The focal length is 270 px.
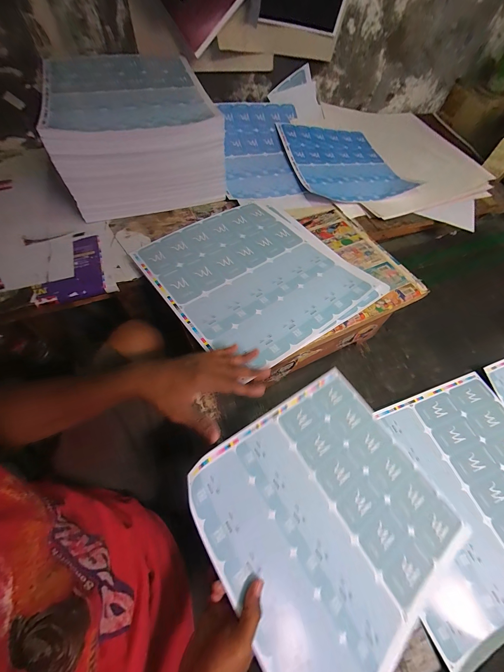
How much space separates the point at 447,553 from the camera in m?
0.45

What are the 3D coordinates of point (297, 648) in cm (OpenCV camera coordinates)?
(5.7, 38.9, 33.2)

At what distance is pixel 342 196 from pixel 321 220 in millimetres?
137

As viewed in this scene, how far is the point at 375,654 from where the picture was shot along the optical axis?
1.162 ft

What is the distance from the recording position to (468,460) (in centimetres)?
53.0

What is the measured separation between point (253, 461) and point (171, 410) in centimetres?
17.7

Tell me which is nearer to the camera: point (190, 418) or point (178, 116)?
point (190, 418)

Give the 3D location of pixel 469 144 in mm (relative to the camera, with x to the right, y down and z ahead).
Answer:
(980, -863, 1198)

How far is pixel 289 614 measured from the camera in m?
0.35

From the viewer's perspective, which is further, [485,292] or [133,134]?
[485,292]

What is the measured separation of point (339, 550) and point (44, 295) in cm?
71.4

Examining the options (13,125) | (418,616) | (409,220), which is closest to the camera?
(418,616)

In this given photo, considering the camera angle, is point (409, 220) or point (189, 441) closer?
point (189, 441)

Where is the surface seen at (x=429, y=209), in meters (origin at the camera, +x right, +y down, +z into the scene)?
(0.508, -0.362, 0.761)

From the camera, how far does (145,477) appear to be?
1.711 feet

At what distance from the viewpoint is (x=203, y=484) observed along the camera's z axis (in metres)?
0.38

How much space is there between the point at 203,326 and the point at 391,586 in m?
0.50

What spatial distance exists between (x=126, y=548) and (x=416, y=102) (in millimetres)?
1681

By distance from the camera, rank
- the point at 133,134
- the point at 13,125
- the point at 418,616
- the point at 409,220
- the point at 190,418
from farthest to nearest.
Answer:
the point at 13,125
the point at 409,220
the point at 133,134
the point at 418,616
the point at 190,418

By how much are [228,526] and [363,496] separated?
245 mm

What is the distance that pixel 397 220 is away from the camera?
738mm

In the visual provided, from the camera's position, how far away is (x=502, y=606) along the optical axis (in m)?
0.42

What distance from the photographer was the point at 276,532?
388 mm
